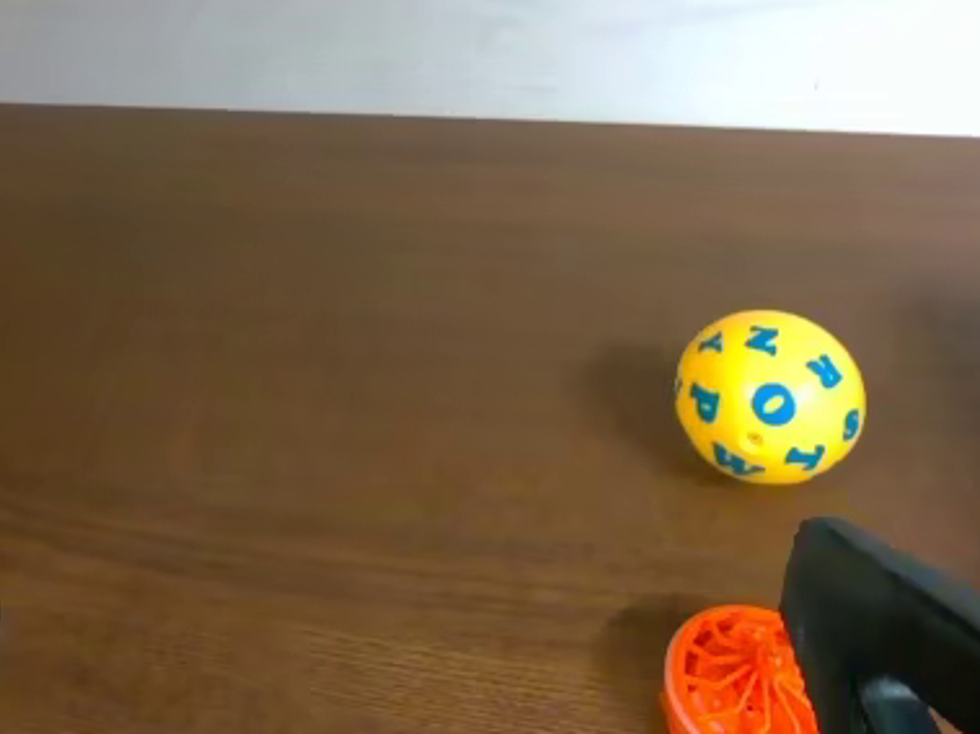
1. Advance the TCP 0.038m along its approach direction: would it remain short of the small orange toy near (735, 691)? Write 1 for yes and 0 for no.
1
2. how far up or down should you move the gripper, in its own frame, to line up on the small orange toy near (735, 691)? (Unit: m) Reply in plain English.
Should be 0.134m down.
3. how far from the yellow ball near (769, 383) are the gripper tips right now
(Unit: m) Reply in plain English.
The gap is 0.230m.
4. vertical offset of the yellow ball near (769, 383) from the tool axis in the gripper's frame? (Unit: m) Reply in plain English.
You'd move 0.089m down.
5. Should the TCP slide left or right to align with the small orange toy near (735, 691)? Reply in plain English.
Right, no doubt.
